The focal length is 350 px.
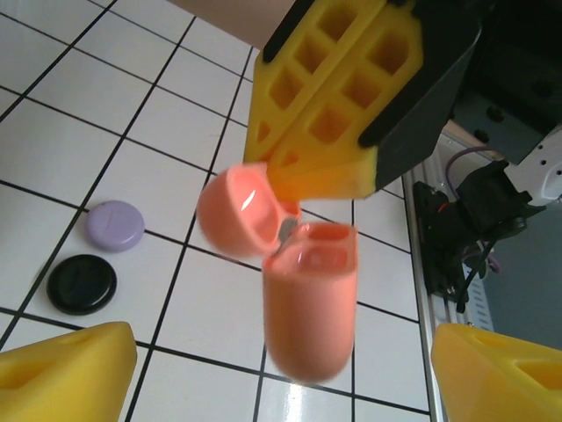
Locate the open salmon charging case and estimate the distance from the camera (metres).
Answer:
(308, 300), 0.070 metres

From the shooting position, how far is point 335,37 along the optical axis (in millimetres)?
107

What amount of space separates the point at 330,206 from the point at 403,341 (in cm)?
18.7

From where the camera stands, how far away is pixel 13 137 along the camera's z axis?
0.32 m

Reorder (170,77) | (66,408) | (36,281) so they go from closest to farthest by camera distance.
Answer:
(66,408), (36,281), (170,77)

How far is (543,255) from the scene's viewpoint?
58.2 cm

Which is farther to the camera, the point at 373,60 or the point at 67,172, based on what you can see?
the point at 67,172

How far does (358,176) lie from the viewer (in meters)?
0.10

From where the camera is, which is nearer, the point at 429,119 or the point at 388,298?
the point at 429,119

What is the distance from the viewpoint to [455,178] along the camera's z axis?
2.203 feet

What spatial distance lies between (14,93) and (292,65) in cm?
36.9

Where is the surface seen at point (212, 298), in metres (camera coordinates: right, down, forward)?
(-0.063, 0.081, 0.330)

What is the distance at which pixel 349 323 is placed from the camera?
7.6 cm

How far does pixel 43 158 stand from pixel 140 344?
0.20 metres

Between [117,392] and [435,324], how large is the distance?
43.3 cm

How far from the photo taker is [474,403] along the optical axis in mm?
75

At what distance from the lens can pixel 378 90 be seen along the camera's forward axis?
3.68 inches

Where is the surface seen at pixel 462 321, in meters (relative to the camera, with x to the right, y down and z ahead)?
(0.247, 0.146, 0.465)
